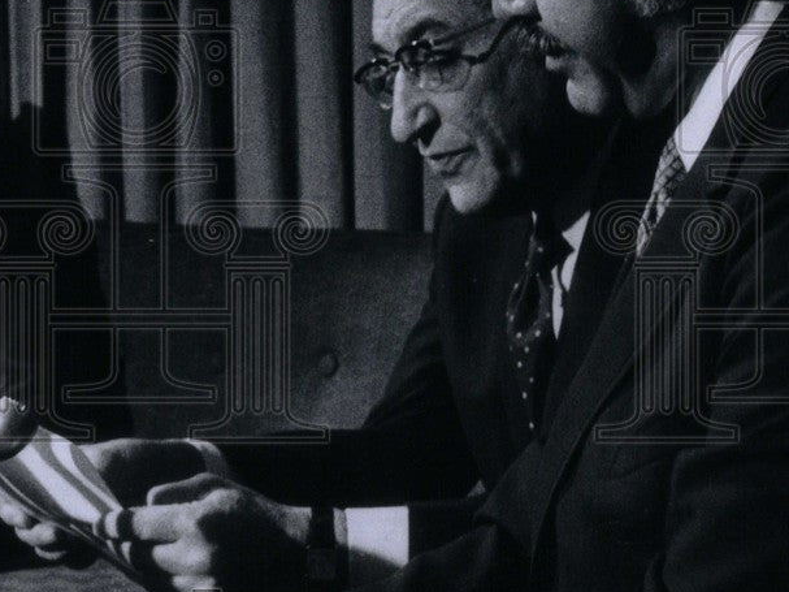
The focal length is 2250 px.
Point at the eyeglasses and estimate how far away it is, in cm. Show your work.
Location: (426, 65)
Endpoints: (360, 86), (520, 21)
Apparent size = sqrt((520 - 360)^2 + (86 - 21)^2) = 173 px
Real size: about 13.2 cm
Depth = focal length * real size / apparent size = 2250 * 13.2 / 173 = 171.7 cm
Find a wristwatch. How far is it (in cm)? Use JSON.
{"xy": [323, 554], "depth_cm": 174.5}
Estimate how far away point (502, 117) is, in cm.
171.1
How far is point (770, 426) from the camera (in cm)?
141.3
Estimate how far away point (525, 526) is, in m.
1.65
